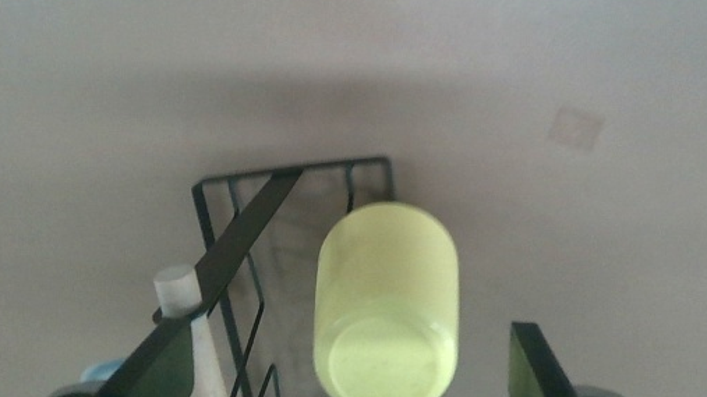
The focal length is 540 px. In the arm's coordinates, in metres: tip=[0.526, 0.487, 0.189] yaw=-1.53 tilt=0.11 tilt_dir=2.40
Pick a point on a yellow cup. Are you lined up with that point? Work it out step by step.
Yellow cup: pixel (385, 322)
Spot straight below the gripper: (381, 223)
Error right in the picture ≈ 0.006 m
Error up in the picture ≈ -0.022 m
Picture right, in the arm's axes = (cos(yaw), sin(yaw)) = (cos(-1.53), sin(-1.53)) = (0.041, -0.999)
Picture up, in the arm's axes = (-sin(yaw), cos(yaw)) = (0.999, 0.041)
Move = error right × picture right + error up × picture up = 0.006 × (0.041, -0.999) + (-0.022) × (0.999, 0.041) = (-0.022, -0.007) m
Target = tip + move = (0.526, 0.487) + (-0.022, -0.007) = (0.504, 0.480) m
Length of the move = √((-0.022)² + (-0.007)²) = 0.023 m
Lined up (within 0.02 m)? 0.023 ≥ 0.02, so no
